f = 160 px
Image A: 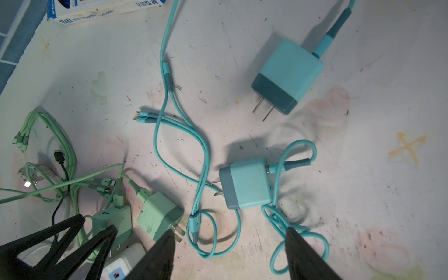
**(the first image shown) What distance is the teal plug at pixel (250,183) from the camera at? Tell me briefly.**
It's 0.148 metres away.

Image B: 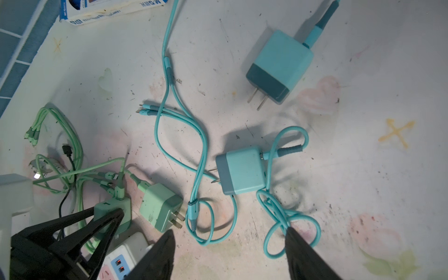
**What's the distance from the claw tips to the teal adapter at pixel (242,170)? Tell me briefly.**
approx 0.069 metres

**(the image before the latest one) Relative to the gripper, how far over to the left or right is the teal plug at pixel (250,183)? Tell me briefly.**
Best guess: 0.022 metres right.

